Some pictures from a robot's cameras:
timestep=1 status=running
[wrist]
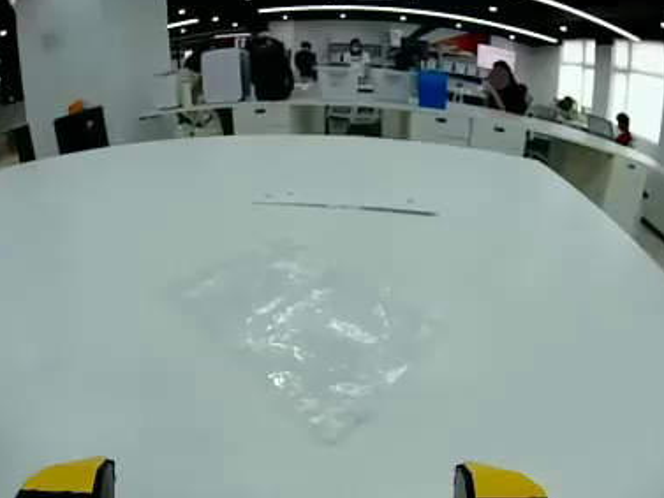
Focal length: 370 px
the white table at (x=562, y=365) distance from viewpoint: 27.3 cm.
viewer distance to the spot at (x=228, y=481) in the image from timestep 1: 18.2 cm.
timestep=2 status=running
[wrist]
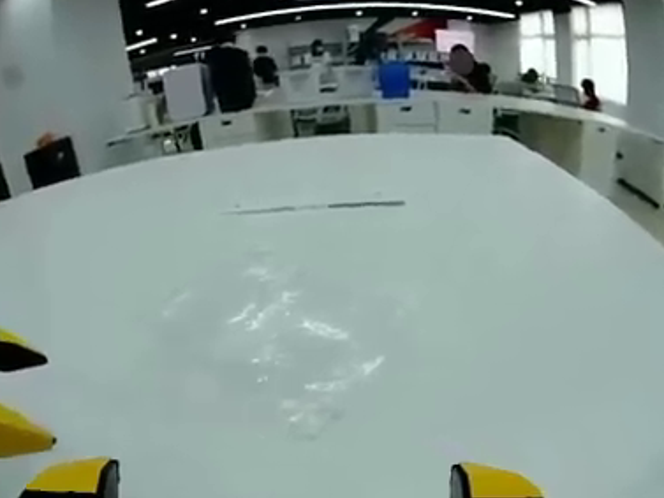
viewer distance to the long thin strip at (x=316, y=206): 57.9 cm.
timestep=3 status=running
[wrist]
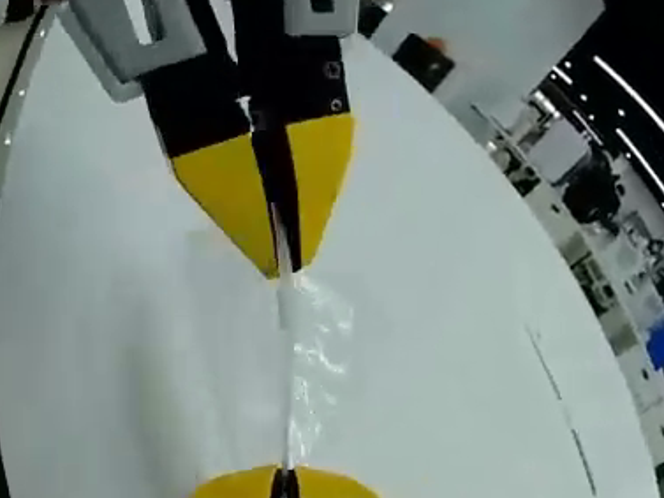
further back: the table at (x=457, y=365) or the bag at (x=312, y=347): The table.
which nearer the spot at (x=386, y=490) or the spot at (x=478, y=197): The spot at (x=386, y=490).
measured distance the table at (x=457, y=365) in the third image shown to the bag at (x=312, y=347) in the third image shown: 16.6 cm.
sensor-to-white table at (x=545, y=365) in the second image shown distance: 25.1 cm.
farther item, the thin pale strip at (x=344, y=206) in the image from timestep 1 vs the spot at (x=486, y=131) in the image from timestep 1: The spot at (x=486, y=131) in the image from timestep 1.
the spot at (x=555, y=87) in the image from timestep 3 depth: 409.2 cm.
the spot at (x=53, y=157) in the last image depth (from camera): 21.4 cm.
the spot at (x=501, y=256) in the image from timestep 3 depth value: 59.9 cm.
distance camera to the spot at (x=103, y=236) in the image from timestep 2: 56.1 cm.
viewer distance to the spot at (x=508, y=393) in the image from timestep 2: 23.2 cm.
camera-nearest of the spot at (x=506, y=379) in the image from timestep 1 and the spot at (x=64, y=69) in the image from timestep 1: The spot at (x=506, y=379) in the image from timestep 1.
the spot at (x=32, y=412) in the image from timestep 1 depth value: 19.6 cm.
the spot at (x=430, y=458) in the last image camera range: 24.2 cm.
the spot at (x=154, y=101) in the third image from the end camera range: 222.0 cm.
